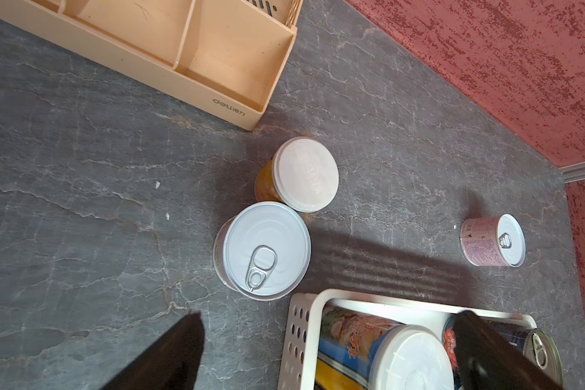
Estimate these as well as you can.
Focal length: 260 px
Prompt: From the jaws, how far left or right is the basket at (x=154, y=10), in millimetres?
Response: left by 162 millimetres

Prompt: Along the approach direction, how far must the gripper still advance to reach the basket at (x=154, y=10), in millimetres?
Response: 221 millimetres

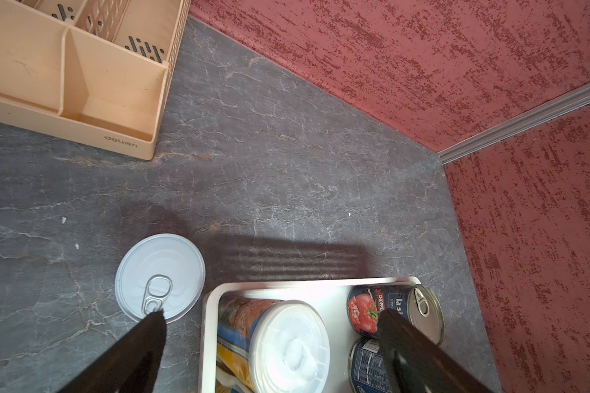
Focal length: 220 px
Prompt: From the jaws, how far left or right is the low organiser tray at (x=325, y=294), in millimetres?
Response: right by 86 millimetres

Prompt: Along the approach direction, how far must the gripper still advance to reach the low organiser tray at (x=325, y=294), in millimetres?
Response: 187 millimetres

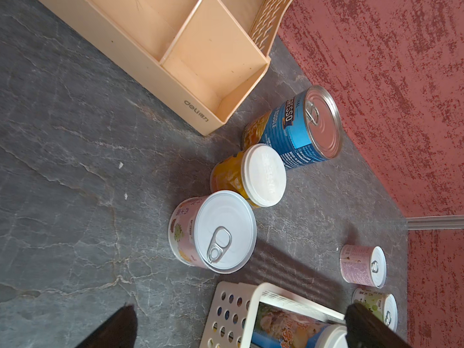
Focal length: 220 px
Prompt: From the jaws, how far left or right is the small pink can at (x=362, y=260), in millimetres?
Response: right by 240 millimetres

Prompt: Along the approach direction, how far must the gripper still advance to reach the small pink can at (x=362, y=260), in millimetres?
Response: 263 millimetres

